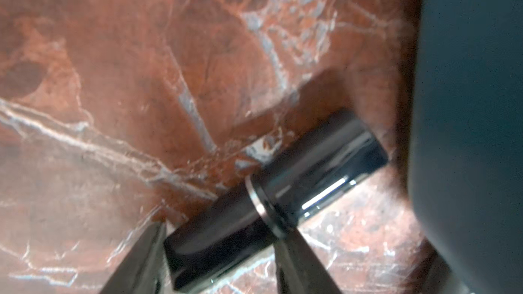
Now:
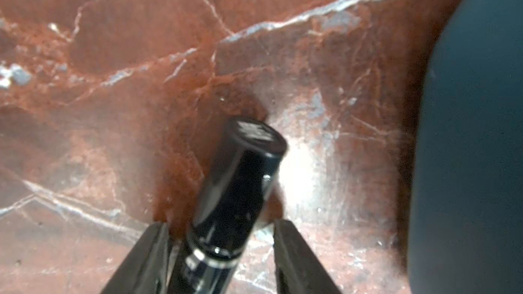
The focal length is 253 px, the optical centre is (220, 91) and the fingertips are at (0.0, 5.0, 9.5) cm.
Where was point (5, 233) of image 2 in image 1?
out of view
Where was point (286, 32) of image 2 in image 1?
out of view
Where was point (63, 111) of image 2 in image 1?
out of view
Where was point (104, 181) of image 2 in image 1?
[66, 85]
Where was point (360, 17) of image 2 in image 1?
out of view
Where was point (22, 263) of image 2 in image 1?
out of view
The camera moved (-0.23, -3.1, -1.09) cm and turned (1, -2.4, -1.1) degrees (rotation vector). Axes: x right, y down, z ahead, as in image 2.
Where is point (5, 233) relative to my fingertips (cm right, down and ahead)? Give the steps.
In image 1: out of view, so can't triangulate
Depth ≈ 9.4 cm
Right of the camera ≈ -8.1 cm
Down from the camera ≈ 5.0 cm
Offset = (right, down, depth) − fingertips = (-8.1, 5.0, 9.4) − (0.0, 5.0, 9.5) = (-8.1, 0.0, -0.1) cm
If I closed now, would that point be between the fingertips? no
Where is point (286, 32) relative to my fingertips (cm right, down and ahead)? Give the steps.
In image 1: out of view, so can't triangulate
Depth ≈ 7.6 cm
Right of the camera = (x − centre x) × depth ÷ focal length = (286 − 220) × 7.6 ÷ 253 = 2.0 cm
Down from the camera = (y − centre y) × depth ÷ focal length = (32 − 91) × 7.6 ÷ 253 = -1.8 cm
Offset = (right, down, depth) − fingertips = (2.0, -1.8, 7.6) − (0.0, 5.0, 9.5) = (2.0, -6.8, -1.9) cm
If I closed now, would that point be between the fingertips? no
